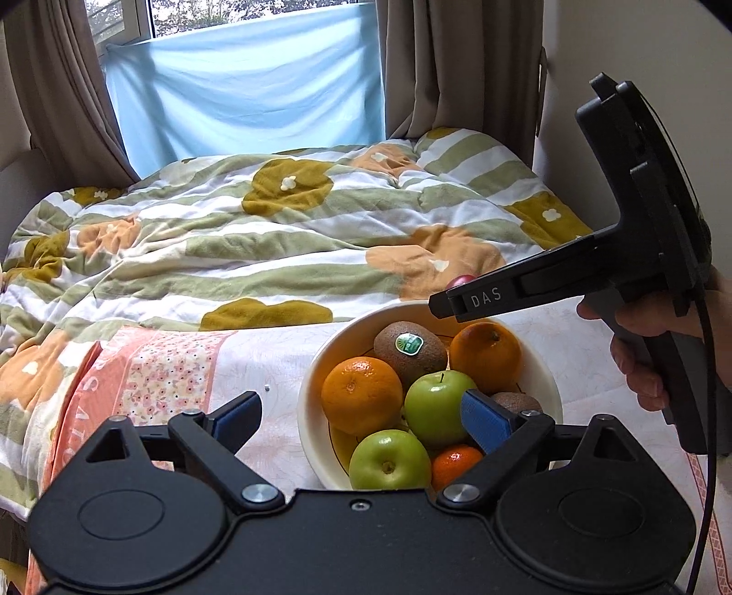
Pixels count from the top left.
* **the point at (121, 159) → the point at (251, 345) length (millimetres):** 1387
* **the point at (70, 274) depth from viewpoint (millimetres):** 711
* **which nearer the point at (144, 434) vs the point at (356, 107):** point at (144, 434)
